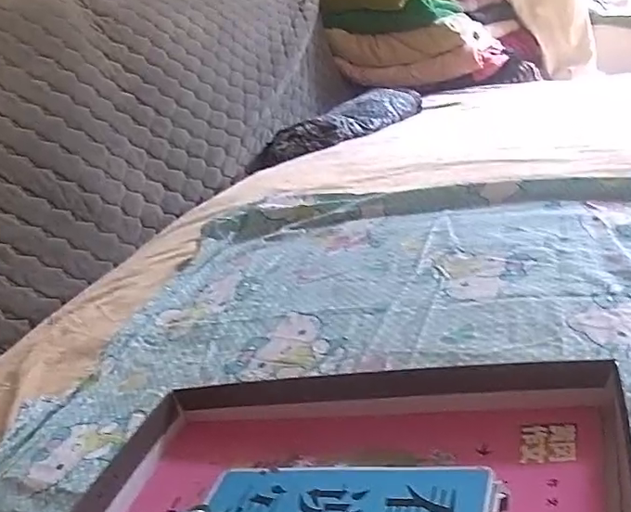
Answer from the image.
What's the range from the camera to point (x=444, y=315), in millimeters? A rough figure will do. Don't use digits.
Four hundred thirty-two millimetres.
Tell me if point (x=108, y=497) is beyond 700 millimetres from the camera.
No.
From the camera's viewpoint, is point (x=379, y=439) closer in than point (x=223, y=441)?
Yes.
